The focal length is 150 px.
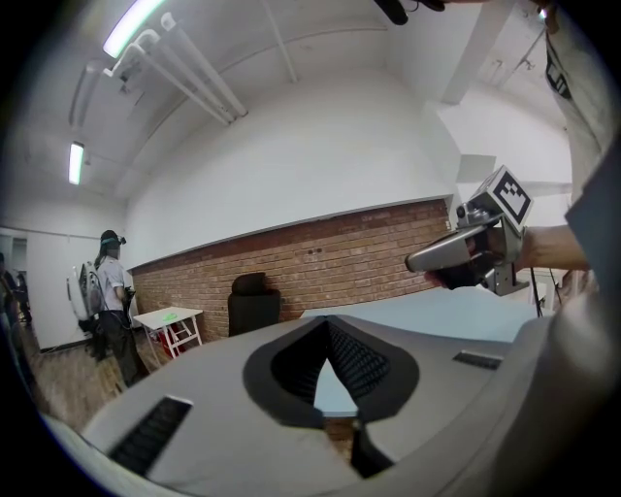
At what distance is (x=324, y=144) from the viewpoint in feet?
3.138

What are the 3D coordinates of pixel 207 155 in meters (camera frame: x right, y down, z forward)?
(-1.166, -0.963, 1.208)

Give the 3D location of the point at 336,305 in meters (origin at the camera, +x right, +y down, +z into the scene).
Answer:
(0.149, 0.440, 1.022)

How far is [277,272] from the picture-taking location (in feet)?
3.688

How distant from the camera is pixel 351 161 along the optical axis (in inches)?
35.93

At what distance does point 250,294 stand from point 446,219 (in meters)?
1.628

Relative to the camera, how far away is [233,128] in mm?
1159

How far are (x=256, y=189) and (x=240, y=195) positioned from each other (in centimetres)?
16.2

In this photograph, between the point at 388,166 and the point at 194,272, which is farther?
the point at 194,272

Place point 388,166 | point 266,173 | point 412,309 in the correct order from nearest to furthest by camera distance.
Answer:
1. point 412,309
2. point 388,166
3. point 266,173

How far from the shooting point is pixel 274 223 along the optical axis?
1006 mm

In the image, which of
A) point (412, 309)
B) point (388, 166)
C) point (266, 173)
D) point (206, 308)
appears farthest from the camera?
point (206, 308)

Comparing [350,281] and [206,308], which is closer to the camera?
[350,281]

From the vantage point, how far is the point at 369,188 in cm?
88.5

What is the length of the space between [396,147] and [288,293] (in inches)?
53.55

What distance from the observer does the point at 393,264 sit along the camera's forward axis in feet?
3.169

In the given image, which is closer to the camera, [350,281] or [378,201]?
[378,201]

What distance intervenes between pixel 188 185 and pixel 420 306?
2.325 m

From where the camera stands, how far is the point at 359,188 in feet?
2.942

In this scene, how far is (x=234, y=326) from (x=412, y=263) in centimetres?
125.9

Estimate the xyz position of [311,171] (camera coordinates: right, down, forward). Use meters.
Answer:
(-0.028, -0.523, 0.965)

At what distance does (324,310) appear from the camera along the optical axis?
0.999m

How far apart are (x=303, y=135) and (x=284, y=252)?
37.31 inches
